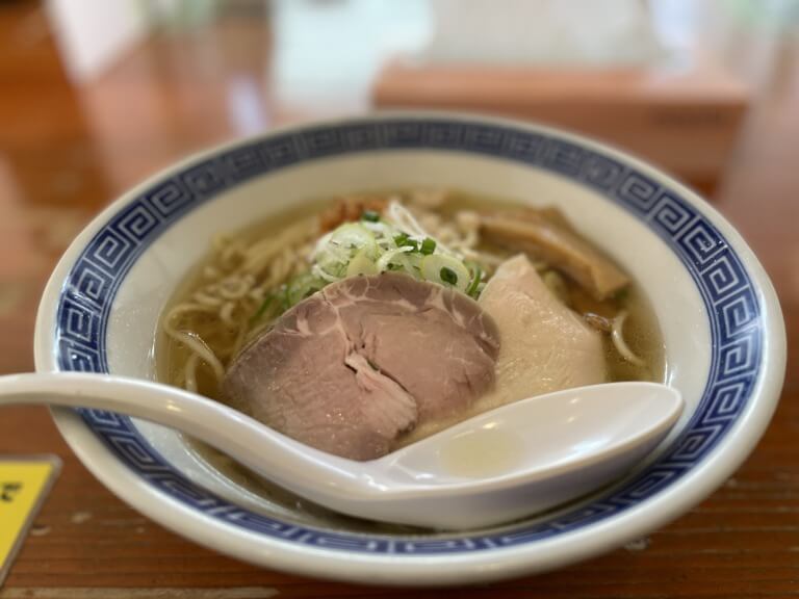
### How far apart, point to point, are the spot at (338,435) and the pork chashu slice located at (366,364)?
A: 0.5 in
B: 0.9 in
B

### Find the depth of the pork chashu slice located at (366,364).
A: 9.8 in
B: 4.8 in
A

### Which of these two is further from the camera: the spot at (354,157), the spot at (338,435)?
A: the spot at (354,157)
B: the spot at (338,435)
A

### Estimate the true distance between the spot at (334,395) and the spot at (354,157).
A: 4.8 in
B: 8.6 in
A

